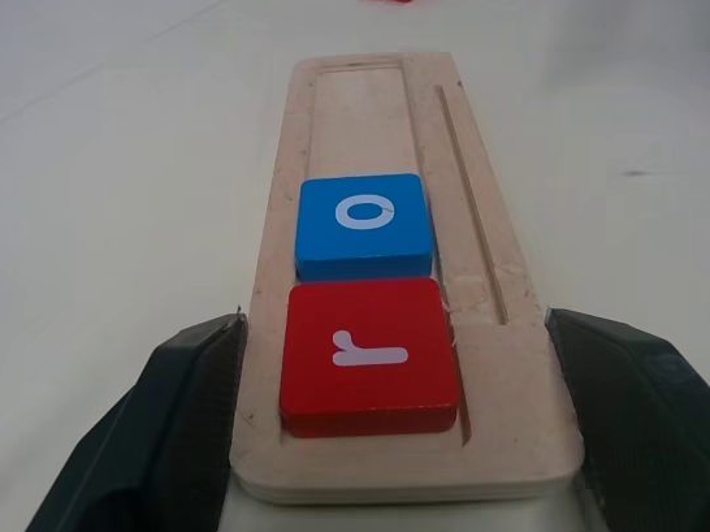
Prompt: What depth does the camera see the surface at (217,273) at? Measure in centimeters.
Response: ~13.8 cm

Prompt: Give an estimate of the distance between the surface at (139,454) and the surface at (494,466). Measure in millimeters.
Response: ~53 mm

